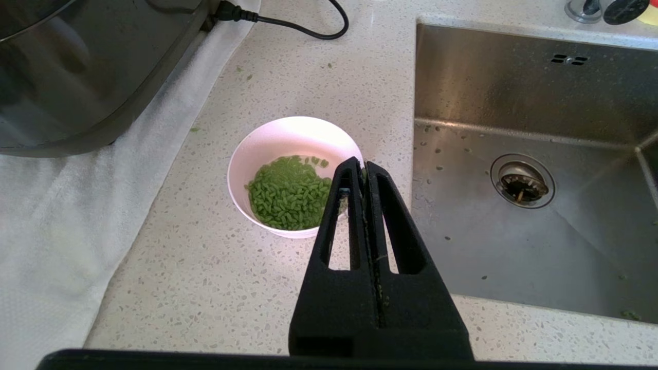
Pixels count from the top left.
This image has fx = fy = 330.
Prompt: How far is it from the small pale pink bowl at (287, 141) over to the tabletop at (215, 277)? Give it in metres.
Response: 0.137 m

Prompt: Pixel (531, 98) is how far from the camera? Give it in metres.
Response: 0.540 m

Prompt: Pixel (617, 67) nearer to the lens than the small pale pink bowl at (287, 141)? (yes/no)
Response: no

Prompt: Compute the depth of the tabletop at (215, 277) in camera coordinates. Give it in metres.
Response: 0.282 m

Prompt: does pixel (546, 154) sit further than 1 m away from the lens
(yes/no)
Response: no

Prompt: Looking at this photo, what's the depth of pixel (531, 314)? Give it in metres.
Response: 0.275 m

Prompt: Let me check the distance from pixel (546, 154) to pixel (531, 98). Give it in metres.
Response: 0.108 m

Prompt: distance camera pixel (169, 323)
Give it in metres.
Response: 0.264 m

